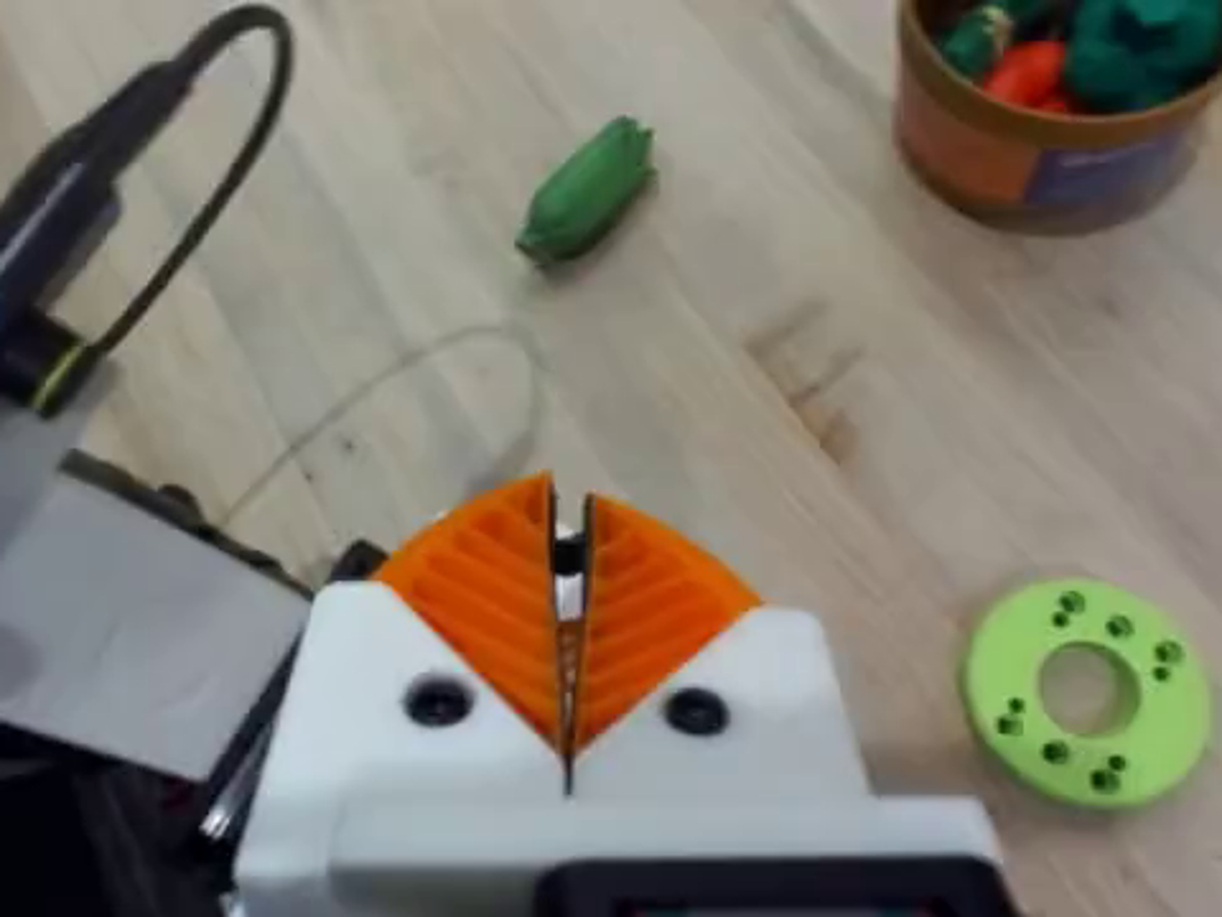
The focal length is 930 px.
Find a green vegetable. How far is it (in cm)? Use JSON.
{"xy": [586, 189], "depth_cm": 47.7}
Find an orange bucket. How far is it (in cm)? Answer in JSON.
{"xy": [1050, 126], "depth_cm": 36.9}
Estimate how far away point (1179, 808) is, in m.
0.375
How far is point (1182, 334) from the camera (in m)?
0.428
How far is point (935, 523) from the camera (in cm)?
42.6
